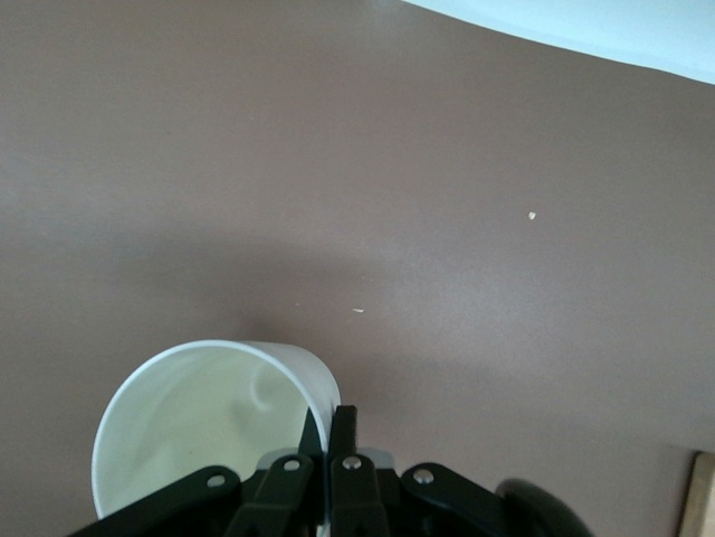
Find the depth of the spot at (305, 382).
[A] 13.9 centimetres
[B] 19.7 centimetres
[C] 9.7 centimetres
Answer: A
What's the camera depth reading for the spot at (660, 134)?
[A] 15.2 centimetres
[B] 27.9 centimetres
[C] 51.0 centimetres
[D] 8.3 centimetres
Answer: B
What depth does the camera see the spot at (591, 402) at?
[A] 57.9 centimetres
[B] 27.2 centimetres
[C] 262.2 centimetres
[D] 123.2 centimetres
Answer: B
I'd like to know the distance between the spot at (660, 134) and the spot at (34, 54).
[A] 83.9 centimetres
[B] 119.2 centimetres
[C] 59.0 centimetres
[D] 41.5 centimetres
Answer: D
